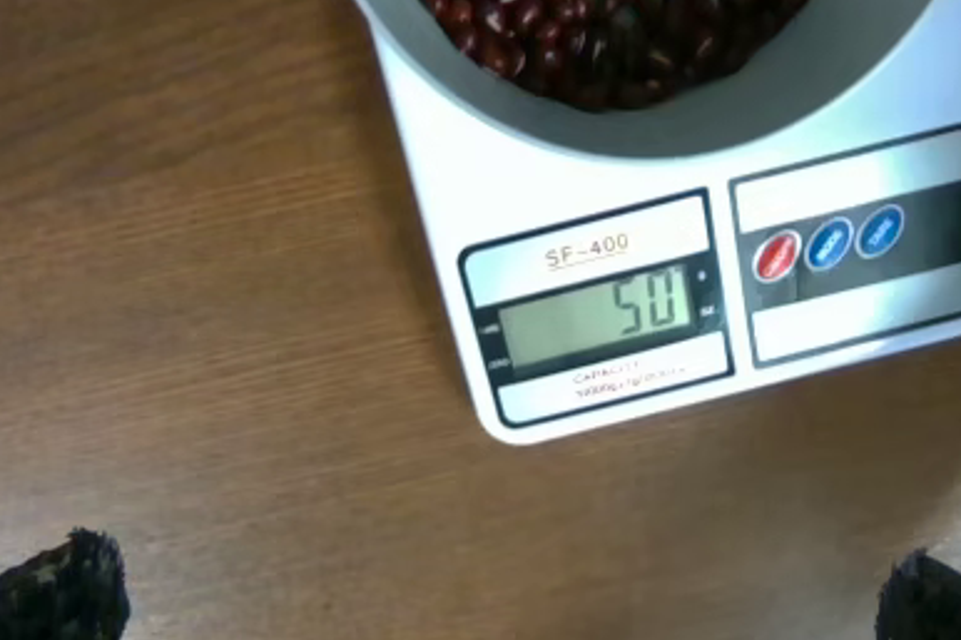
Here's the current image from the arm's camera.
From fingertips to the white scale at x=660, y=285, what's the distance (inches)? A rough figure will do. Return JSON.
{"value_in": 5}
